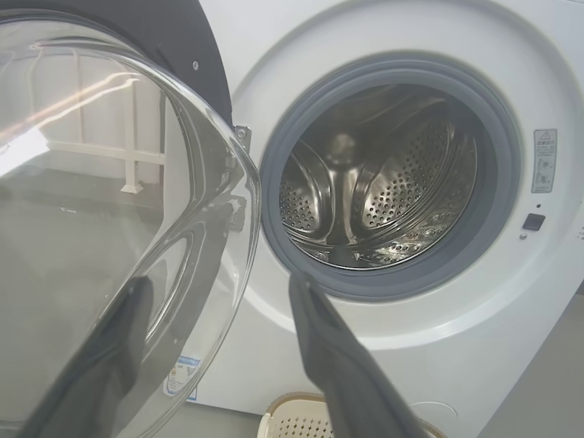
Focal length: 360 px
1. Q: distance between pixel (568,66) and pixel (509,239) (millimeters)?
211 mm
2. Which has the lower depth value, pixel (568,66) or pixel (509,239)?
Pixel (568,66)
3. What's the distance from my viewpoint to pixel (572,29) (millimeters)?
395 mm
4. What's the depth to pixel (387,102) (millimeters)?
438 mm
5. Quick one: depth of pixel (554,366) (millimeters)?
974 mm
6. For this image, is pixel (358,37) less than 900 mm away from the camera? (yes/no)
Yes
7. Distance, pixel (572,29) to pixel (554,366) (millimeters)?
881 mm
